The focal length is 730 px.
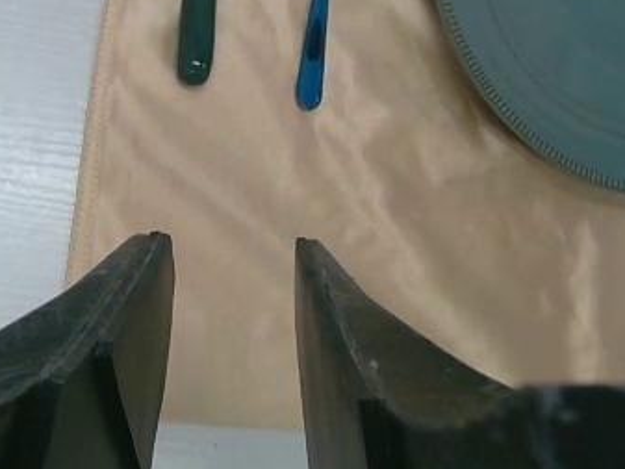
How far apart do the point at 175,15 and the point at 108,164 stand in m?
0.069

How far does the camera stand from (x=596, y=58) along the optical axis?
34.9cm

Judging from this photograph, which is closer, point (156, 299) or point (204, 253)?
point (156, 299)

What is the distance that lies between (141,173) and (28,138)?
1.85 inches

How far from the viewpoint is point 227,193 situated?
0.299 m

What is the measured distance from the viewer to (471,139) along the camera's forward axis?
33.4 cm

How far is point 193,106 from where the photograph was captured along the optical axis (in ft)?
0.974

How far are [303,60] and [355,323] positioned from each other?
0.755ft

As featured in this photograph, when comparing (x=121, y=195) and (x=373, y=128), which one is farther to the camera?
(x=373, y=128)

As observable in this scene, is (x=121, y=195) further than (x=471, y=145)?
No

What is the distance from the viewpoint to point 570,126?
1.101ft

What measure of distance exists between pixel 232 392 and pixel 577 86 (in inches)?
8.29

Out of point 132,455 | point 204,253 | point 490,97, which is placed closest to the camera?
point 132,455

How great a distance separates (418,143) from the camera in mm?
326

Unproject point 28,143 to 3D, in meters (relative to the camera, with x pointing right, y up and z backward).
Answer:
(-0.113, 0.036, -0.279)

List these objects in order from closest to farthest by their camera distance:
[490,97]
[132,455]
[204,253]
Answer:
[132,455], [204,253], [490,97]

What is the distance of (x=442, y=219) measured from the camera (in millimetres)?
327

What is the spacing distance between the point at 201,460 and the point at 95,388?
0.223 meters

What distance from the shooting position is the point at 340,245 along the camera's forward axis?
0.313m

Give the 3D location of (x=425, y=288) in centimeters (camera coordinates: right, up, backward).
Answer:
(4.8, -2.3, -32.4)

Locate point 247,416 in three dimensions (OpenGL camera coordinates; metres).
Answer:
(-0.027, -0.072, -0.298)

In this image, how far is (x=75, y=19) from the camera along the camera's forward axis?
0.287 metres

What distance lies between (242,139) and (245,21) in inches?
2.06
